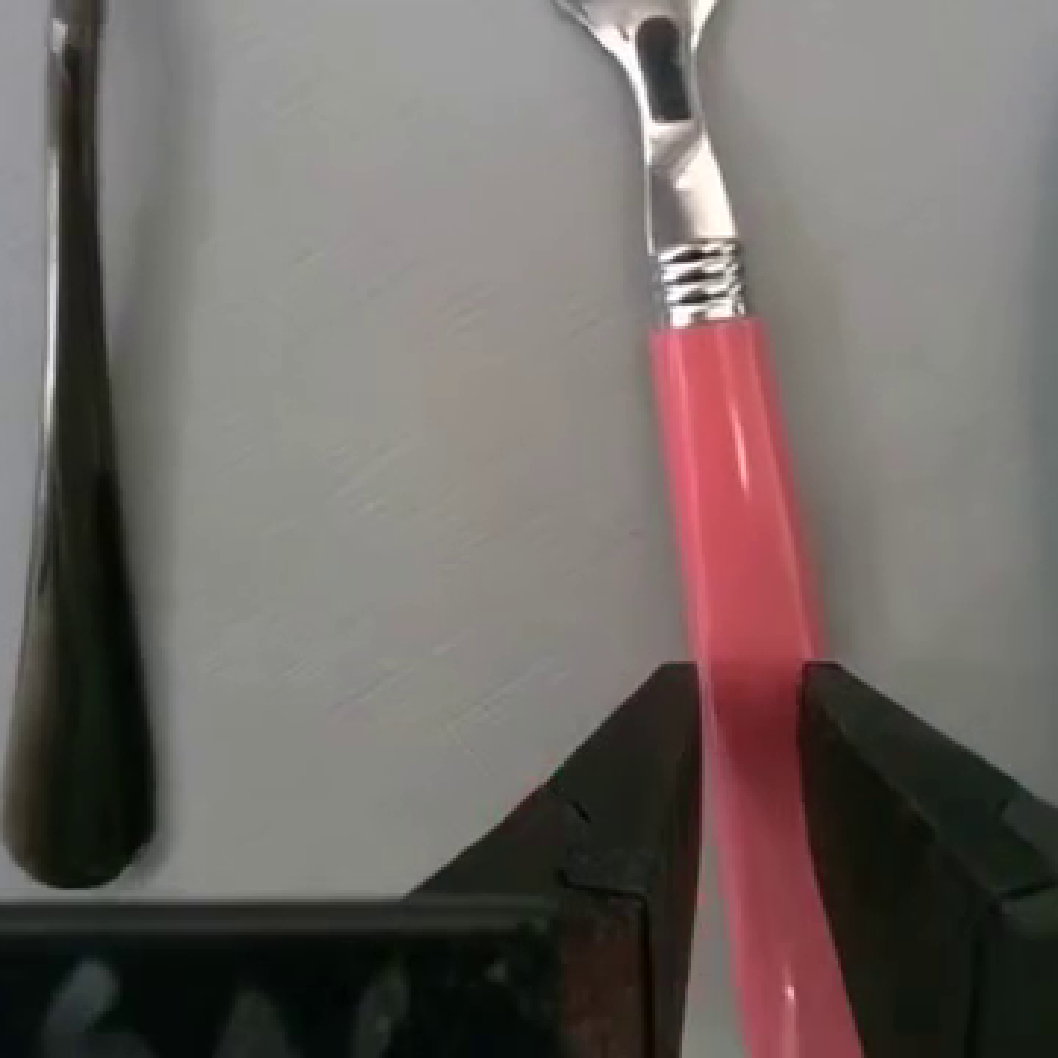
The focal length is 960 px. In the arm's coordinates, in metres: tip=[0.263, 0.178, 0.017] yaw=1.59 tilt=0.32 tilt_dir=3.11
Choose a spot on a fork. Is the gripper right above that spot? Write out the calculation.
Fork: at (727, 504)
Going straight down, the gripper lands at: (749, 695)
Error right in the picture ≈ -0.003 m
Error up in the picture ≈ 0.023 m
Picture right, in the arm's axes = (cos(yaw), sin(yaw)) = (cos(1.59), sin(1.59)) = (-0.019, 1.000)
Picture up, in the arm's axes = (-sin(yaw), cos(yaw)) = (-1.000, -0.019)
Move = error right × picture right + error up × picture up = -0.003 × (-0.019, 1.000) + 0.023 × (-1.000, -0.019) = (-0.023, -0.003) m
New position = tip + move = (0.263, 0.178) + (-0.023, -0.003) = (0.240, 0.175) m
Length of the move = √((-0.023)² + (-0.003)²) = 0.023 m
Lined up (within 0.02 m)? 0.023 ≥ 0.02, so no
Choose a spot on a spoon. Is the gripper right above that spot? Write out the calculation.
Spoon: at (74, 468)
Going straight down, the gripper lands at: (749, 695)
Error right in the picture ≈ -0.084 m
Error up in the picture ≈ 0.029 m
Picture right, in the arm's axes = (cos(yaw), sin(yaw)) = (cos(1.59), sin(1.59)) = (-0.019, 1.000)
Picture up, in the arm's axes = (-sin(yaw), cos(yaw)) = (-1.000, -0.019)
Move = error right × picture right + error up × picture up = -0.084 × (-0.019, 1.000) + 0.029 × (-1.000, -0.019) = (-0.027, -0.085) m
New position = tip + move = (0.263, 0.178) + (-0.027, -0.085) = (0.236, 0.093) m
Length of the move = √((-0.027)² + (-0.085)²) = 0.089 m
Lined up (within 0.02 m)? 0.089 ≥ 0.02, so no
